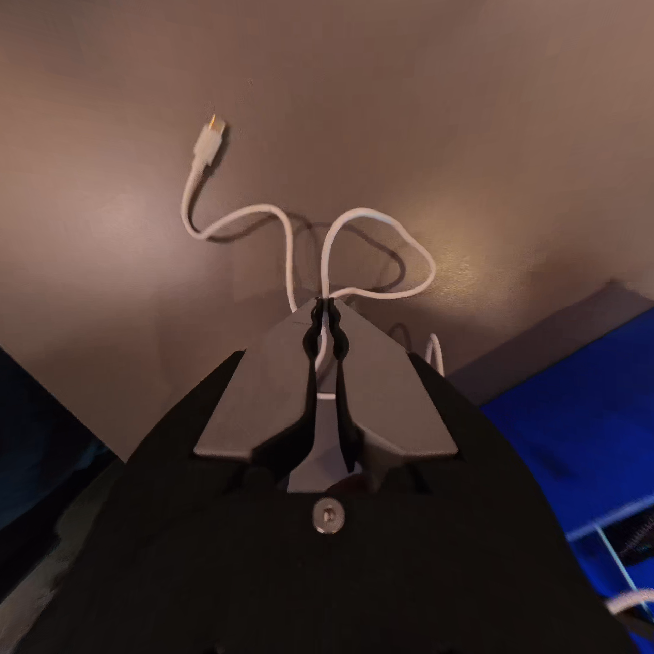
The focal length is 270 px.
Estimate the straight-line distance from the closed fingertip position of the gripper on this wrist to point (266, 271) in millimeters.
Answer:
57

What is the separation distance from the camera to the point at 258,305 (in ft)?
0.629

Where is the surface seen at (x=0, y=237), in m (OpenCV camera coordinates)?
(-0.215, -0.059, 0.181)

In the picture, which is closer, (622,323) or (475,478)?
(475,478)

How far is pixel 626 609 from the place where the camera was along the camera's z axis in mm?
156

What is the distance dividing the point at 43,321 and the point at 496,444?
277mm

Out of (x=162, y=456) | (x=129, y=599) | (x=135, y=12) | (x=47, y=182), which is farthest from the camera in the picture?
(x=47, y=182)

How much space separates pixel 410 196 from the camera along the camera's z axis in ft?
0.565

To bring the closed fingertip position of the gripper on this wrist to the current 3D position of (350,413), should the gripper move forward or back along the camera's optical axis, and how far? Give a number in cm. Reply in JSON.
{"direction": "back", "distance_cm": 7.9}

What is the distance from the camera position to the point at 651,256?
17.9 centimetres

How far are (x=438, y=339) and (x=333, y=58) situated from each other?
18.2 cm

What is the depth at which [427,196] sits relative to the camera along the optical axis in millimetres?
172

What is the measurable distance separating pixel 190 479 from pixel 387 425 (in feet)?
0.153

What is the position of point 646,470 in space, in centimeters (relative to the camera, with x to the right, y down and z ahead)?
(12.9, 5.8, 11.1)

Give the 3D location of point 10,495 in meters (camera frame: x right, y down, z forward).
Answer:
(-0.350, 0.187, 0.304)

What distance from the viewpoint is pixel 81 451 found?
14.96 inches

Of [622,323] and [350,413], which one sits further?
[622,323]

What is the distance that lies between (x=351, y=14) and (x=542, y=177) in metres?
0.143

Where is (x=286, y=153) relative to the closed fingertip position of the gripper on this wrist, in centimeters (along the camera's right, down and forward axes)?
(-2.4, -9.1, 1.4)

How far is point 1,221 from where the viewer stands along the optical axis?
0.178 metres

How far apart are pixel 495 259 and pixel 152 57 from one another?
237 millimetres

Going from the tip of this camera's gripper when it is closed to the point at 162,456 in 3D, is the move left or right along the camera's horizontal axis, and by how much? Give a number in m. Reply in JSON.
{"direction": "left", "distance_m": 0.037}

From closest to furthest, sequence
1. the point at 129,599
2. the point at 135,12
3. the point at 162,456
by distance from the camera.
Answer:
the point at 129,599
the point at 162,456
the point at 135,12

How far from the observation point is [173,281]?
0.616ft

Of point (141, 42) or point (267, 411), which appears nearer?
point (267, 411)

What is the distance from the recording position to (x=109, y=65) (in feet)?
0.510

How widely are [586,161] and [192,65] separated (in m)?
0.238
